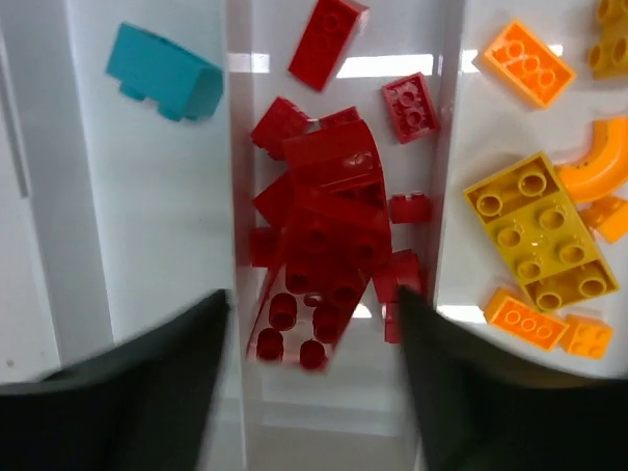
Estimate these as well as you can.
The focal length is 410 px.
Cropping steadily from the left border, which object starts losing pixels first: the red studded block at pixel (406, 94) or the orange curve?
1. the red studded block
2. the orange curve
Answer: 1
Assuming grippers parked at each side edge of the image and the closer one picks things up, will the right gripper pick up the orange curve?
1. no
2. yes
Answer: 2
